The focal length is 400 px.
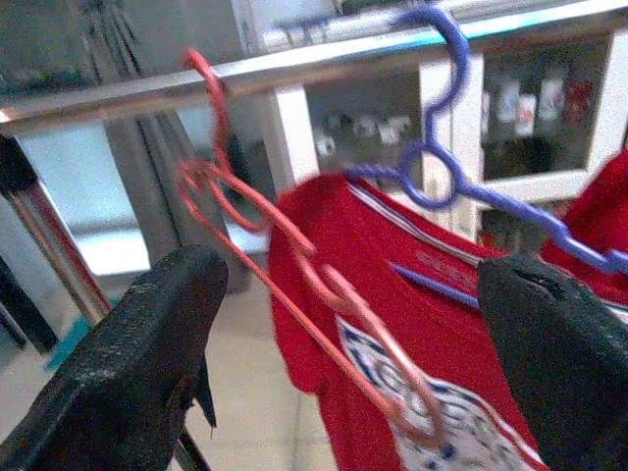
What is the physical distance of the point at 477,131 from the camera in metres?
0.828

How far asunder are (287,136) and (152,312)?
31.90 inches

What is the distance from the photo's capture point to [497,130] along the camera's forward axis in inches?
35.08

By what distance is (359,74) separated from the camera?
19.8 centimetres

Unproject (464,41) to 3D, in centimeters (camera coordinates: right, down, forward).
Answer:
(6.8, -9.0, 18.3)

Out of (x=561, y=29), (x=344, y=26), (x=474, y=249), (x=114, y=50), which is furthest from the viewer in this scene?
(x=114, y=50)

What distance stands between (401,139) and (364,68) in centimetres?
75.9

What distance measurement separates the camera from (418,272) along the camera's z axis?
283 mm

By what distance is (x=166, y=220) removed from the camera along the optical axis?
115.1 centimetres

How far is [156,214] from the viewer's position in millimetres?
1126

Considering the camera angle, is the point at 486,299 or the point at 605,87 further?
the point at 605,87

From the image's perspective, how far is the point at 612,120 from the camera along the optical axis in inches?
31.95

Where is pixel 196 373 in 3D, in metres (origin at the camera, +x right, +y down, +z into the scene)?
(-0.026, 0.030, 0.084)

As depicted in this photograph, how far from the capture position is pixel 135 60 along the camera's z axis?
111.8 centimetres

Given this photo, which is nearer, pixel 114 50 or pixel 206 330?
pixel 206 330

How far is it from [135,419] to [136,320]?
0.015 meters

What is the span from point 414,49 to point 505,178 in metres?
0.854

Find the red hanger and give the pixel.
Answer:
(294, 265)
